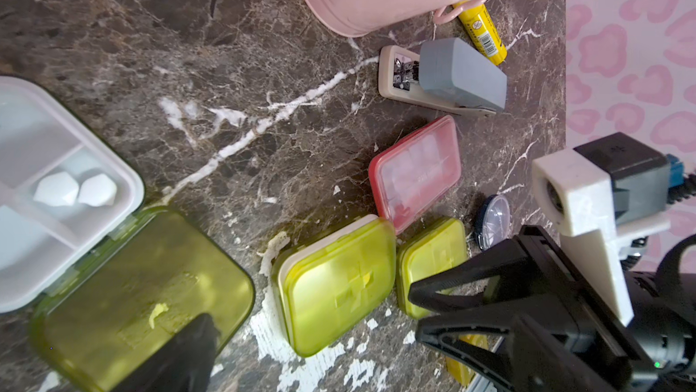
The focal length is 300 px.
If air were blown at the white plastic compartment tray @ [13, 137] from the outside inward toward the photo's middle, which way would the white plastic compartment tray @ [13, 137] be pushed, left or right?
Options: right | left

right

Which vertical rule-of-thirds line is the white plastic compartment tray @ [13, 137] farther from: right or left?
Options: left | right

right

